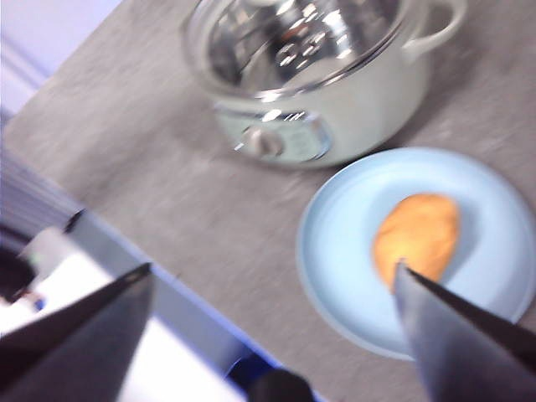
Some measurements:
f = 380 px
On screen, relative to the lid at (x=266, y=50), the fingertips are lower.
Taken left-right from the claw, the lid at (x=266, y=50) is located 0.9 cm to the left.
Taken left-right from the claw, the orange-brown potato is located 11.5 cm to the right.
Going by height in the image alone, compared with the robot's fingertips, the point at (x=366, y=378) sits lower.
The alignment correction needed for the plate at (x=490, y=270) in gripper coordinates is 18.4 cm to the right and 10.1 cm down.
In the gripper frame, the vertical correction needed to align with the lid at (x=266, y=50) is 7.5 cm up.
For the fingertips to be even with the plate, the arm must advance 16.4 cm.
